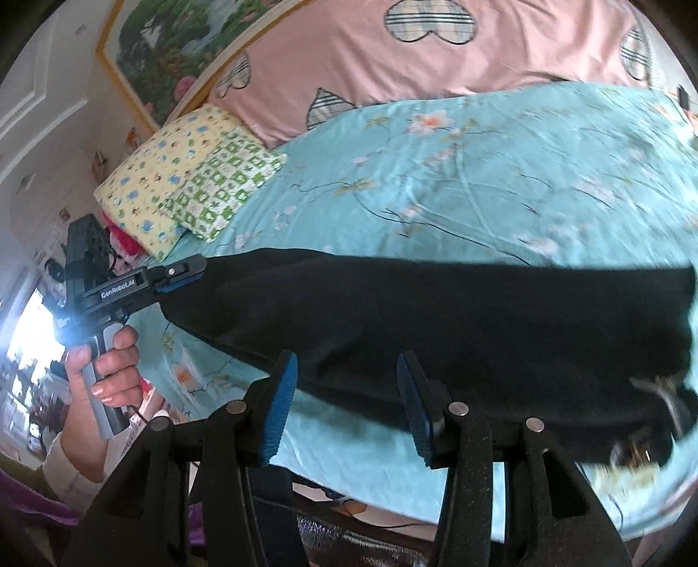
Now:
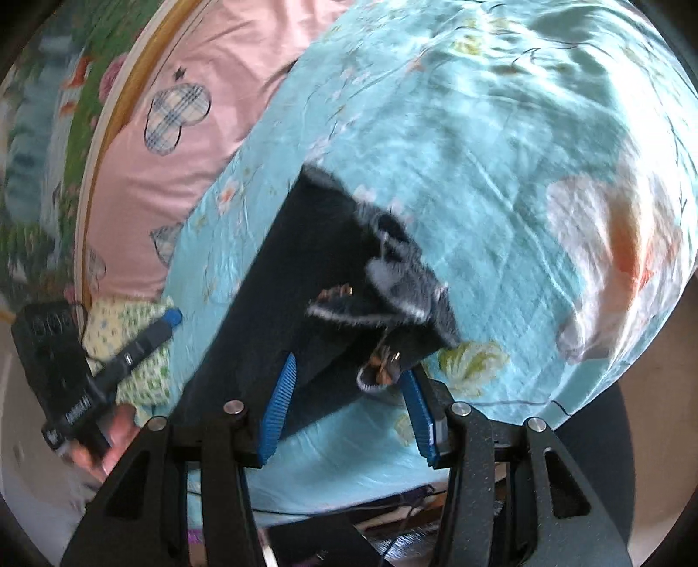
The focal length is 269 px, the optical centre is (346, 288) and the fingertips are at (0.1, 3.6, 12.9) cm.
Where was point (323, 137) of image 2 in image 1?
[603, 185]
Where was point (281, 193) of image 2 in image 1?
[536, 185]
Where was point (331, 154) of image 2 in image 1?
[618, 215]
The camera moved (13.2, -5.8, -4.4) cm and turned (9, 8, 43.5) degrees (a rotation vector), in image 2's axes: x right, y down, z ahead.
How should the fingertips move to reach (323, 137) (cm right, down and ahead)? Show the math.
In image 1: (603, 185)
Lens distortion: too large to triangulate
Estimated depth ≈ 25.9 cm
Right of the camera ≈ -2.5 cm
Down from the camera ≈ -16.5 cm
From the fingertips = (right, down, depth) - fingertips = (-2.5, -16.5, 25.9) - (0.1, 3.6, 12.9) = (-2.6, -20.1, 13.0) cm
Is that point where the fingertips would close? no
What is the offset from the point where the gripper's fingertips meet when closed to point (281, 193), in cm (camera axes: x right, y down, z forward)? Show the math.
In image 1: (536, 185)
Lens distortion: too large to triangulate
Estimated depth ≈ 30.5 cm
Right of the camera ≈ -8.0 cm
Down from the camera ≈ -11.6 cm
From the fingertips = (right, down, depth) - fingertips = (-8.0, -11.6, 30.5) - (0.1, 3.6, 12.9) = (-8.1, -15.2, 17.6) cm
Is that point where the fingertips would close? no
